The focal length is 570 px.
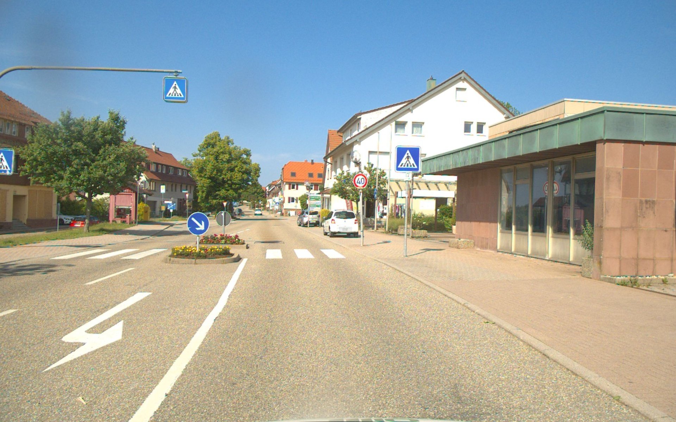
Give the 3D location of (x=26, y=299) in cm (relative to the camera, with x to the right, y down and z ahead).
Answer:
(-525, 144, 941)

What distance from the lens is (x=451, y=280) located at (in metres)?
11.9

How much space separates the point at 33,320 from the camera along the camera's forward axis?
7.60 metres

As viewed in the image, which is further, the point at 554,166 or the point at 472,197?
the point at 472,197

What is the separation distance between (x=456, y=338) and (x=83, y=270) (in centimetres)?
1058

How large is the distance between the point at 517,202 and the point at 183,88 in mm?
12232

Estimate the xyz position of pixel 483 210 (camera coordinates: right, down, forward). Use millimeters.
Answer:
(5270, 115, 21313)

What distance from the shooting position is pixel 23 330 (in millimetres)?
6986

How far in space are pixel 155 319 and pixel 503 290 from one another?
246 inches

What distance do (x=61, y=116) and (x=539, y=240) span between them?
2274 cm

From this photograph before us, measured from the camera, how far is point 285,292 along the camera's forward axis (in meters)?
10.3

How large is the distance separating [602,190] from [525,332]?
20.9 feet

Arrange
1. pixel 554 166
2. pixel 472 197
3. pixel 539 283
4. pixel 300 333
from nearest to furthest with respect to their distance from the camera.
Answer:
pixel 300 333 < pixel 539 283 < pixel 554 166 < pixel 472 197

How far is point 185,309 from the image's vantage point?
861cm

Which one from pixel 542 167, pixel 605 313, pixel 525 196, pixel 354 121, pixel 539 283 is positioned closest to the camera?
pixel 605 313

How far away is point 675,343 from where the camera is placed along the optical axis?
652 cm

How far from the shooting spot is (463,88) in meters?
48.3

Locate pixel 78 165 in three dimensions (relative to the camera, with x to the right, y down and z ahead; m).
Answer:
(-12.99, -1.97, 27.89)

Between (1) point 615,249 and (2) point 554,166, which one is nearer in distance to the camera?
(1) point 615,249

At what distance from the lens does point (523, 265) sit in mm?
15276

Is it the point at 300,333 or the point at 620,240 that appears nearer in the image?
the point at 300,333

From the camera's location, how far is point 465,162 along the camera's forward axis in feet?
65.1

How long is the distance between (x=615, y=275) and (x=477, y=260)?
507 centimetres
